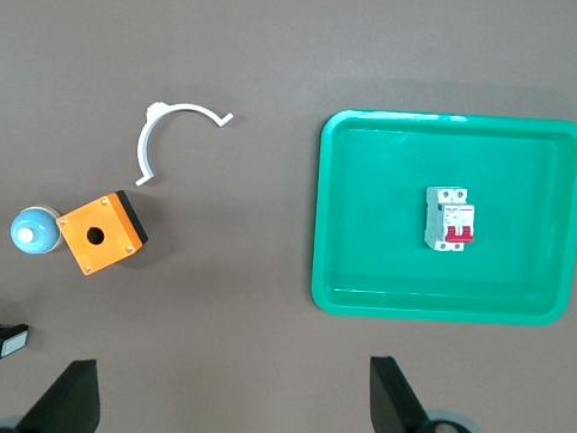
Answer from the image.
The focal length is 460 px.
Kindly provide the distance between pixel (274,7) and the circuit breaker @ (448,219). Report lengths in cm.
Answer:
33.2
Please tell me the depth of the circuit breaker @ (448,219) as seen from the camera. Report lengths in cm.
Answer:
54.9
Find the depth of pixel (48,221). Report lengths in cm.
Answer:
57.7
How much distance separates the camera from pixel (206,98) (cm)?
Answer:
58.0
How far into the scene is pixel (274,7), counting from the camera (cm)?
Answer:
56.1
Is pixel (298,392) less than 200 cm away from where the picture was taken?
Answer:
yes
